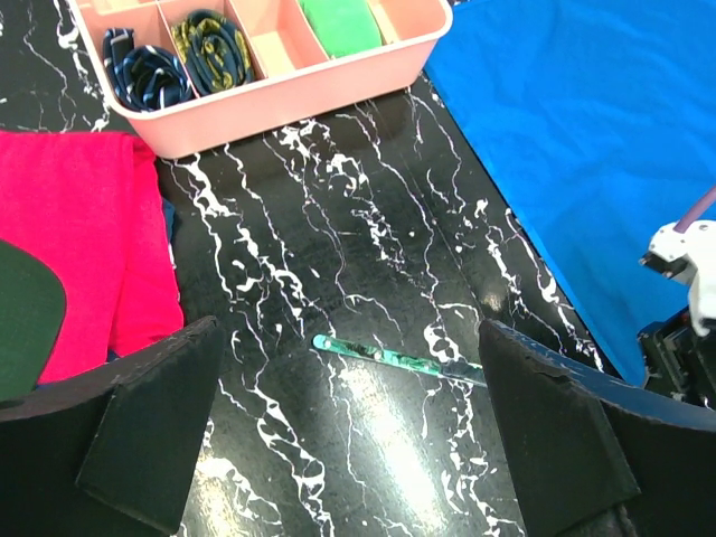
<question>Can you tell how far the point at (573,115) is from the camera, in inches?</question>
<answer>19</answer>
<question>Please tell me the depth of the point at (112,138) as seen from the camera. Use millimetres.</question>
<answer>362</answer>
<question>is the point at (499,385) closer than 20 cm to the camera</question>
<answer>Yes.</answer>
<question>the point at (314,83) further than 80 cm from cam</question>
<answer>No.</answer>
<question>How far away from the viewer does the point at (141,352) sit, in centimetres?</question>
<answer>10</answer>
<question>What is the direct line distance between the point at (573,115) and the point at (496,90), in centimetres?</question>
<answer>9</answer>
